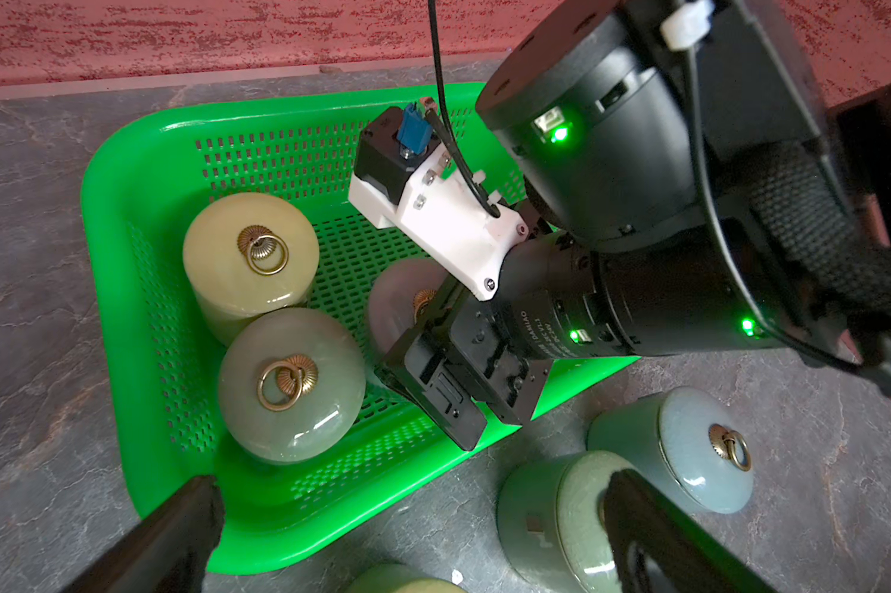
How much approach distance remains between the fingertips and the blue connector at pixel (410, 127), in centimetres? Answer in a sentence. In the pointing direction, the distance still to close between the jaws and the blue connector at pixel (410, 127) is 12.5cm.
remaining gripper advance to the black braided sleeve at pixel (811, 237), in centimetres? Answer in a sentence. The remaining forward travel before the fingers are even with the black braided sleeve at pixel (811, 237) is 3.4cm.
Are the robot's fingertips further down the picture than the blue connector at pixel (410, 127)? Yes.
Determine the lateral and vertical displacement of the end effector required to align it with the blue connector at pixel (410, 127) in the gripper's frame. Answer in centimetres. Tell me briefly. It's 0.1cm left and 5.8cm up.
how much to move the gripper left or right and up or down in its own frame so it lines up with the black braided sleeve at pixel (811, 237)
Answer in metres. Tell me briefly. You'd move 0.104m right and 0.046m up.
